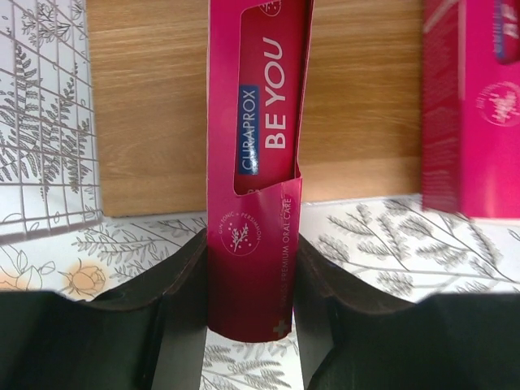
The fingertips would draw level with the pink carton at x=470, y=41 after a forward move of 0.039 metres.
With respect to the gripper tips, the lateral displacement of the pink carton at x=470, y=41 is 0.082 metres right.
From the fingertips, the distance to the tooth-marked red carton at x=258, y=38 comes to 0.083 metres.
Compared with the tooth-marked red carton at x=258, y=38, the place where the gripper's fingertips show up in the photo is lower.
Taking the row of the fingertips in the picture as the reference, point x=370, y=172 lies above it.
